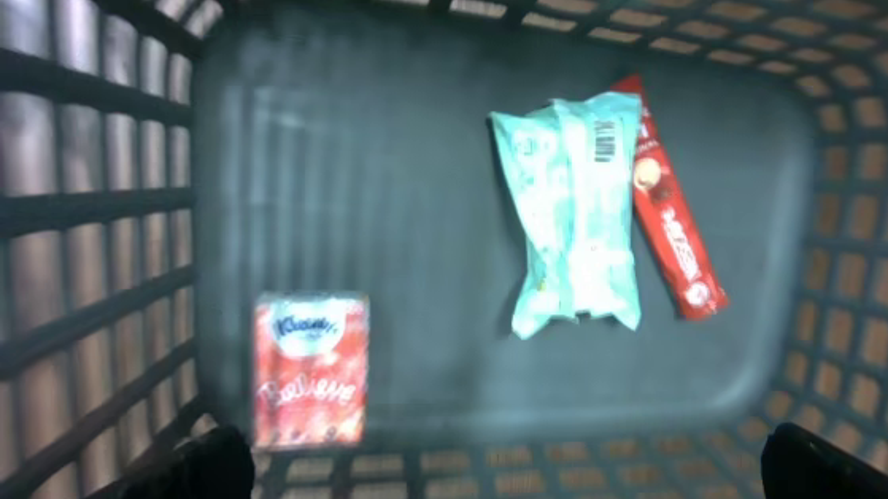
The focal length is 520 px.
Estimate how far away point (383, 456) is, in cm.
27.8
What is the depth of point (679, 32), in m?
0.253
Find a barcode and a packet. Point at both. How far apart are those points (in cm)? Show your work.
Barcode: pixel (601, 126), depth: about 27.1 cm
Packet: pixel (308, 324), depth: about 24.6 cm
Offset in the image plane: about 17.7 cm
Depth offset = 27.1 - 24.6 = 2.5 cm
Straight-line distance = sqrt(offset in the image plane^2 + depth offset^2) = sqrt(17.7^2 + 2.5^2) = 17.9 cm
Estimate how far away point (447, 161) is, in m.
0.276
